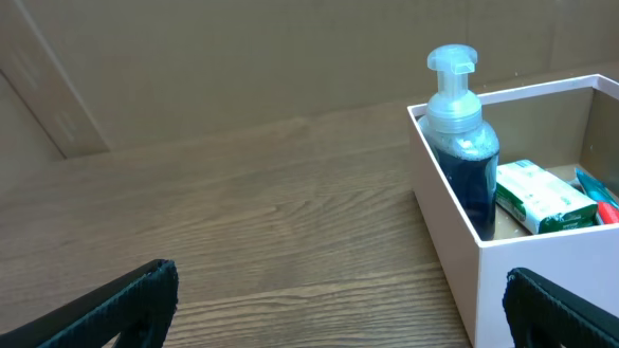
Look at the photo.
Must the jaws be moved left so they line up with the bottle at (461, 135)? Answer: no
Measure the sideways offset of the container at (455, 231) from the jaws. Answer: About 0.074 metres right.
Right or left: which way to slide the gripper toward the packet at (545, 197)? Answer: It's right for the packet at (545, 197).
